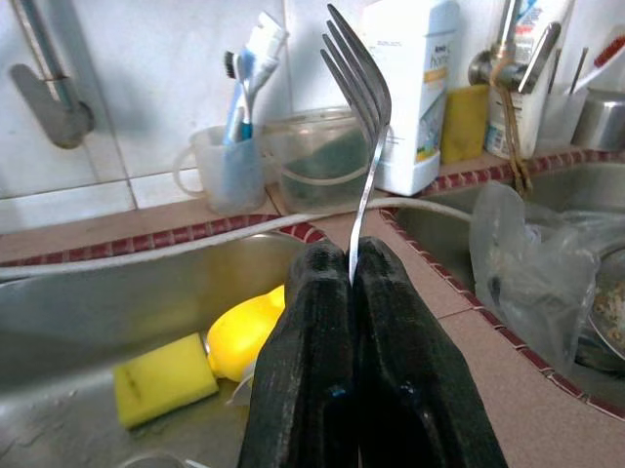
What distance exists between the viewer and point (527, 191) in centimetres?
50.7

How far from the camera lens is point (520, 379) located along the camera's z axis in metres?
0.230

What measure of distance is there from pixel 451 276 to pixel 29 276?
0.359m

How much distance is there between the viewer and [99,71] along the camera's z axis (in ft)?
1.190

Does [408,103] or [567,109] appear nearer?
[408,103]

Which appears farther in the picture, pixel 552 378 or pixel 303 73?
pixel 303 73

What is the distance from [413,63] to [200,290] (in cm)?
30.0

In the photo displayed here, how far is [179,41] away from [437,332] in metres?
0.397

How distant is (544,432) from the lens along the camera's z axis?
0.664 feet

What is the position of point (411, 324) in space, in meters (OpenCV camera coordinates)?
(0.016, 0.015, 0.065)

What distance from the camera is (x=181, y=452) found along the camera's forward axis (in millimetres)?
350

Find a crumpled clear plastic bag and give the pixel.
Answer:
[533,264]

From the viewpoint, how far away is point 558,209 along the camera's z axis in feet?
1.760

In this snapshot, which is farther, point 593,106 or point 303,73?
point 593,106

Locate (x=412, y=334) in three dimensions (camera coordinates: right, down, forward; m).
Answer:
(0.015, 0.016, 0.063)

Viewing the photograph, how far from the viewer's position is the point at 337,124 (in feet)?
1.205

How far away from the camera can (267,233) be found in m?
0.388

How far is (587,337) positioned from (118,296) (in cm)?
47.9
